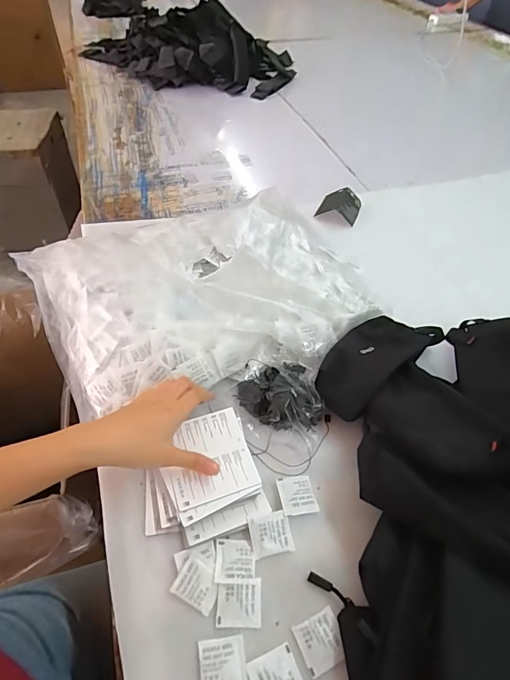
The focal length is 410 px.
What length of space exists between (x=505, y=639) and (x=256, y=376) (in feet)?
1.067

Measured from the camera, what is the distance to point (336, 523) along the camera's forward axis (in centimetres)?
43.6

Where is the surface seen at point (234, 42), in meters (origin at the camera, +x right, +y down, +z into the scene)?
(-0.064, -0.936, 1.282)

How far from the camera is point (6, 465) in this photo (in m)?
0.349

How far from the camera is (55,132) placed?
177.9 cm

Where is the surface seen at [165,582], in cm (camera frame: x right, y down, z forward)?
(-8.6, 23.3, 39.1)

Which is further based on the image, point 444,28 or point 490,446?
point 444,28

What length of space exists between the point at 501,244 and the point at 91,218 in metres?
0.789

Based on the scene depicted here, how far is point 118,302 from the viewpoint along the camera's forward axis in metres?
0.545

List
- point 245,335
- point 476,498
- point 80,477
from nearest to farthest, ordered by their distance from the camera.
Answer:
point 476,498
point 245,335
point 80,477

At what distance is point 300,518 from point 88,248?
0.485 meters

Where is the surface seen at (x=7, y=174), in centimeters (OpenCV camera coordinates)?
(-98.8, -66.2, 163.0)

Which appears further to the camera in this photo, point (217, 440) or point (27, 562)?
point (27, 562)

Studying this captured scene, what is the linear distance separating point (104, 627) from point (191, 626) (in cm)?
13.9

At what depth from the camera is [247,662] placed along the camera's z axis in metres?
0.353

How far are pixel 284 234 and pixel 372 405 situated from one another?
354mm

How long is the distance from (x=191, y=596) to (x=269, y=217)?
0.566 m

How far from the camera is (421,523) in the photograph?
0.373m

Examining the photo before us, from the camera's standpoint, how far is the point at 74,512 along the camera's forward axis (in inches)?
24.80

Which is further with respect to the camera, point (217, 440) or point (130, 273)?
point (130, 273)

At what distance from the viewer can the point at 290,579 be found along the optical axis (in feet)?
1.312

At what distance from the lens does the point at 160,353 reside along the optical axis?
49.7cm

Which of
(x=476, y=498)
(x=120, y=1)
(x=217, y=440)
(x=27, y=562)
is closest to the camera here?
(x=476, y=498)
